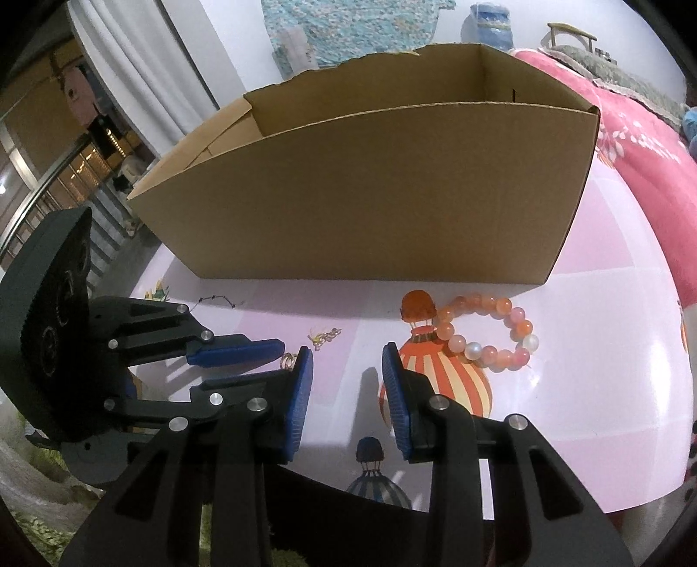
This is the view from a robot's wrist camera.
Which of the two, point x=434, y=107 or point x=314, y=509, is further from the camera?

The farther one is point x=314, y=509.

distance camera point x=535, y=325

About 12.4 centimetres.

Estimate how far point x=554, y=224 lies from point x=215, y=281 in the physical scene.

Close to 26.2 centimetres.

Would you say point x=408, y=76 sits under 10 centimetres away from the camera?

no

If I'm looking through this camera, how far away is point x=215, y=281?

About 23.3 centimetres.

